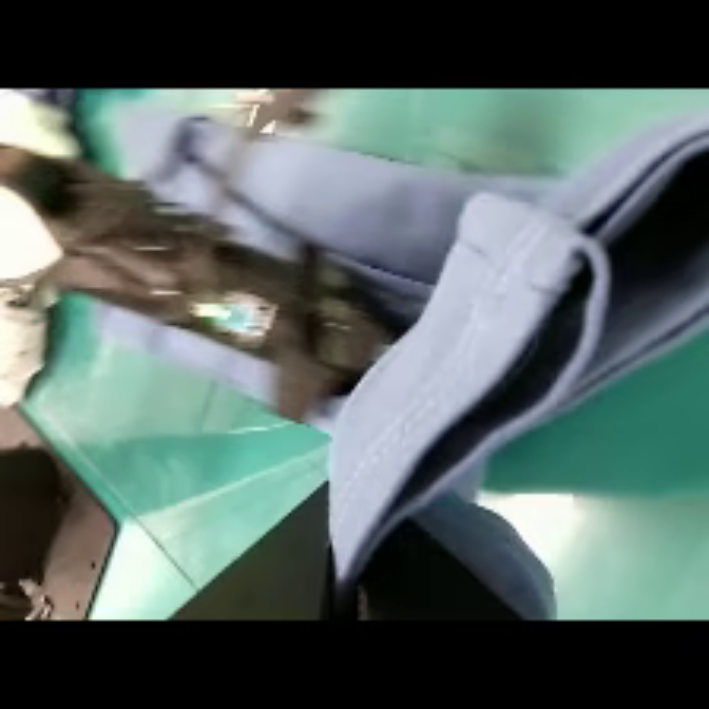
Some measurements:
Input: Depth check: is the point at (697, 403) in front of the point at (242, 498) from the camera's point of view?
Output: Yes
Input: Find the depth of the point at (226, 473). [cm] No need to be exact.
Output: 57 centimeters or so.
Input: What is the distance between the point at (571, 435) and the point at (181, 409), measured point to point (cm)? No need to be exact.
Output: Somewhere around 34 centimeters.
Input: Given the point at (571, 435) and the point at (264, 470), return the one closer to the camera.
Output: The nearer one is the point at (571, 435).
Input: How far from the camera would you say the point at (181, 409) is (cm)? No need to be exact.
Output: It's about 61 centimeters away.
